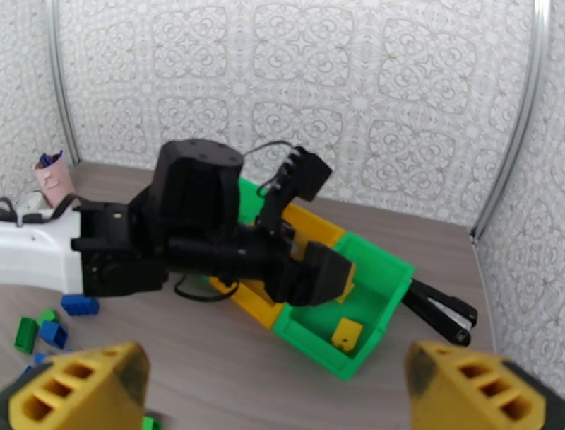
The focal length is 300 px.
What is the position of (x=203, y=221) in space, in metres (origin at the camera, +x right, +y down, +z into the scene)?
(-0.061, 0.002, 0.233)

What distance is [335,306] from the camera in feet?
1.391

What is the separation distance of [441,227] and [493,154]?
20.9 centimetres

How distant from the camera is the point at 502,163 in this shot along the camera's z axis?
1.581 feet

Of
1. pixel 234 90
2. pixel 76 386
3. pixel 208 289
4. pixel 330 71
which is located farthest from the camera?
pixel 234 90

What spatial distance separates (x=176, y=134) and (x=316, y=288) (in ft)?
1.826

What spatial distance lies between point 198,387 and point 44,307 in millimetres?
326

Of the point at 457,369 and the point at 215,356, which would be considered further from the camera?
the point at 215,356

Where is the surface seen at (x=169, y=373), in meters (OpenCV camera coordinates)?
(-0.147, 0.207, 0.331)

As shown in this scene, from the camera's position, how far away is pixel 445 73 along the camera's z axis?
432 millimetres

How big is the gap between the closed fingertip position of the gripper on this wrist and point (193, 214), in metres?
0.163

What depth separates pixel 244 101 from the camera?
1.901 feet

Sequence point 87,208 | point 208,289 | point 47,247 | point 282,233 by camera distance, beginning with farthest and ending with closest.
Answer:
point 208,289 > point 282,233 > point 87,208 > point 47,247

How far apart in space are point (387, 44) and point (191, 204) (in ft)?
1.472

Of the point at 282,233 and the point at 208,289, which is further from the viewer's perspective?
the point at 208,289

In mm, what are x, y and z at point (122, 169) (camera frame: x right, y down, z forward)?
(-433, -134, 722)

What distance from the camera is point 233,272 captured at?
0.272 meters

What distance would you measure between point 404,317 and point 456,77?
44.3 cm

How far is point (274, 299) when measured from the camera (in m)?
0.276

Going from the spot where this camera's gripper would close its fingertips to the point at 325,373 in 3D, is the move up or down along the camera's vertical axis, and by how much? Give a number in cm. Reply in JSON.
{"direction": "down", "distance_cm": 15.4}

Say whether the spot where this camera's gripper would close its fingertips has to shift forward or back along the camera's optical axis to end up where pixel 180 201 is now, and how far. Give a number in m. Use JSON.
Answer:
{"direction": "forward", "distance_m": 0.128}

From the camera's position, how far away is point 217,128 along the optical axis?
0.634 metres

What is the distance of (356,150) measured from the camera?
586 millimetres

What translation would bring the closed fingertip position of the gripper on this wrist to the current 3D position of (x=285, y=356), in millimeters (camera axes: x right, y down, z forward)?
(6, 136, 276)

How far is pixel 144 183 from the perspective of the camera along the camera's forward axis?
66.9 centimetres

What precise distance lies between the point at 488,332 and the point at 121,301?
2.025 feet

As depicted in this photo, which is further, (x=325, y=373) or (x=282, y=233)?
(x=325, y=373)
